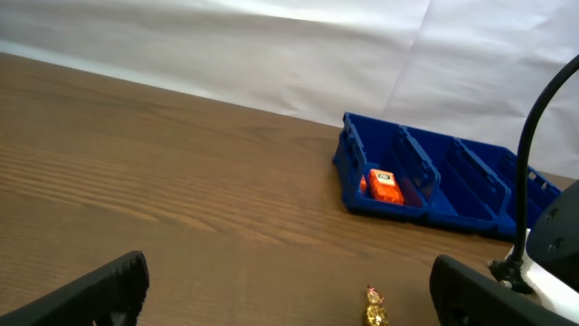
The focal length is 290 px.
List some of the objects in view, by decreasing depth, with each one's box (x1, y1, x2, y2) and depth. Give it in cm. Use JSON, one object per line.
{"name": "blue plastic bin", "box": [333, 112, 560, 236], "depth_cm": 48.4}
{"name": "orange packet", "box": [369, 169, 404, 205], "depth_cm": 40.2}

